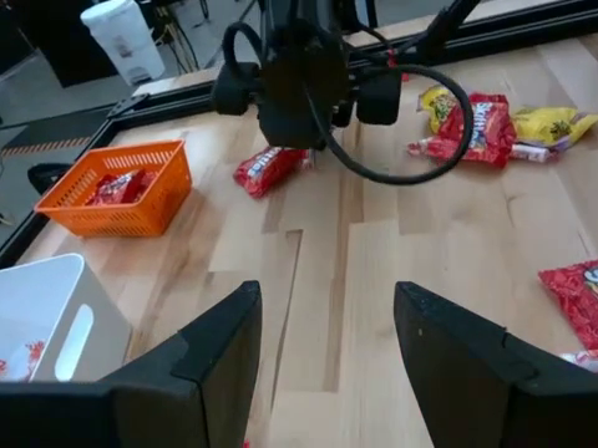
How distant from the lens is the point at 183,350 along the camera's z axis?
0.221ft

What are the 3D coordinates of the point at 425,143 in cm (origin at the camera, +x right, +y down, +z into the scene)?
(12.7, -8.1, 40.8)

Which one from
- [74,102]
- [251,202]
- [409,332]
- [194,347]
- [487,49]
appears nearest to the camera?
[194,347]

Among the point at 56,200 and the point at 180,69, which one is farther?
the point at 180,69

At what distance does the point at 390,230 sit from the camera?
0.350 meters

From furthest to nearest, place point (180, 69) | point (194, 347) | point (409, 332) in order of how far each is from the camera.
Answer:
point (180, 69) > point (409, 332) > point (194, 347)

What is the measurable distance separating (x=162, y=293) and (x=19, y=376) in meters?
0.132

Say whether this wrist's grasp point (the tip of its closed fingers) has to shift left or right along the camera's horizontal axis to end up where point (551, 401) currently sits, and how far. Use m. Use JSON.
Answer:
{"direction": "right", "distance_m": 0.024}

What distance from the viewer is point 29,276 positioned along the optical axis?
0.325m

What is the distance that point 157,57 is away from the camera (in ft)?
11.146

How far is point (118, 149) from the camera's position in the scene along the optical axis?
1.618 ft

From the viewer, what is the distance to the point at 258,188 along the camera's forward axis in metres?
0.435

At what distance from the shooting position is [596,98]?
401 mm

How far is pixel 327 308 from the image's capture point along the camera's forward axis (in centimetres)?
31.1

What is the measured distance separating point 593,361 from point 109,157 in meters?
0.517

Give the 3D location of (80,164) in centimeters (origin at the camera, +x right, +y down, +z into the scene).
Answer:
(-27.3, -7.4, 49.6)

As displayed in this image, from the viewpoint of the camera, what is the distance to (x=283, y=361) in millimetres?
289

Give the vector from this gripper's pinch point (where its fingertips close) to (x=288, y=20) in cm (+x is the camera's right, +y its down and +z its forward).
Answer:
(-1.5, -14.6, 13.9)

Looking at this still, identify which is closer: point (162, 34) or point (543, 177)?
point (543, 177)

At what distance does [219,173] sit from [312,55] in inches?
10.18

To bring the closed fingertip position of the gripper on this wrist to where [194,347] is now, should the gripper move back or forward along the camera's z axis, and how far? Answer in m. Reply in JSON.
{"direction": "back", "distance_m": 0.041}

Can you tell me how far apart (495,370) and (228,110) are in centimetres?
39.5

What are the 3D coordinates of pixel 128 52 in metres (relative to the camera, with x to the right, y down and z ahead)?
(-1.418, -1.427, 3.330)

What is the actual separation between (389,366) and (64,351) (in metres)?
0.215

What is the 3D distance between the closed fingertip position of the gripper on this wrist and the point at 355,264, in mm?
228

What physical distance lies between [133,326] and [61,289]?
67 millimetres

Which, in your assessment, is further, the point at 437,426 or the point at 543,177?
the point at 543,177
